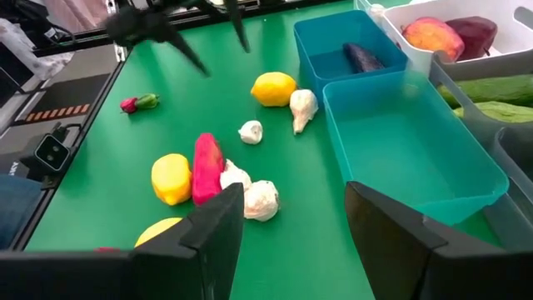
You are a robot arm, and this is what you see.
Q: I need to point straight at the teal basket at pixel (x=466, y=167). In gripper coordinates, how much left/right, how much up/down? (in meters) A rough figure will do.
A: 0.19 right; 0.06 down
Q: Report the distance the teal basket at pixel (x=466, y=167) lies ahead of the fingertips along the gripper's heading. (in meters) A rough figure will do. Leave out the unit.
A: 0.15
